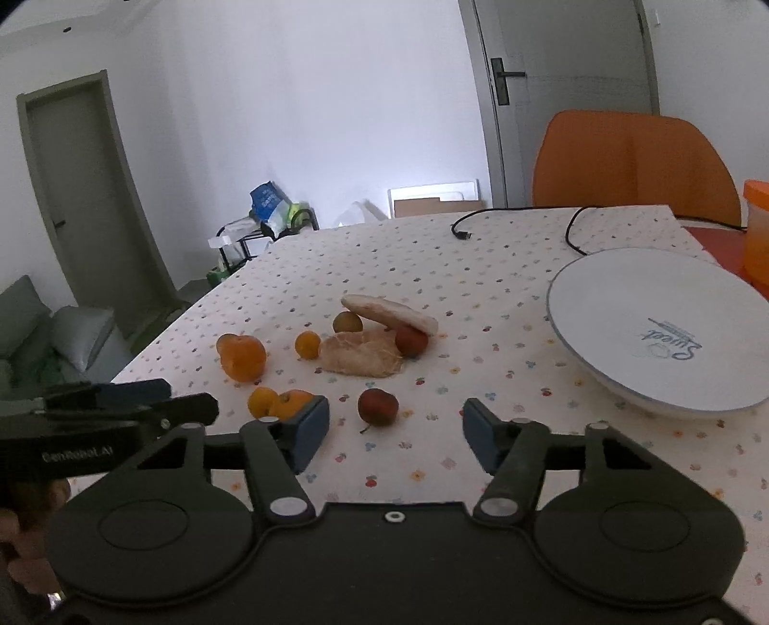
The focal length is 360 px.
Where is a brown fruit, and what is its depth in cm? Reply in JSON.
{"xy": [378, 406], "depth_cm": 21.9}
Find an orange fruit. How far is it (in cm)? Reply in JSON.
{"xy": [244, 355], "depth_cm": 28.3}
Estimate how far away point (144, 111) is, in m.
1.787
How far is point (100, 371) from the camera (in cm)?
115.5
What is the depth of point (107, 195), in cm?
184.4
